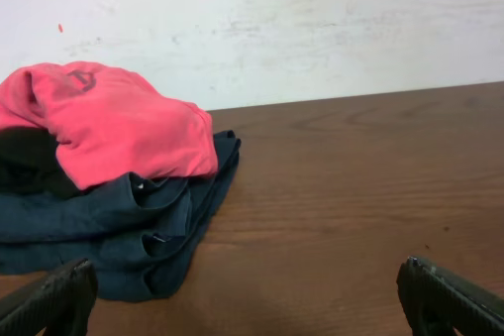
Question: Do we move right or left to line up with the black fabric at (x=5, y=164)? Use a full sentence.
Answer: Measured against the claw, the black fabric at (x=5, y=164) lies left.

Question: What advance is still needed to bring the fingertips level with the black fabric at (x=5, y=164)? Use a full sentence.
Answer: The approach-axis offset between the TCP and the black fabric at (x=5, y=164) is 19.7 cm.

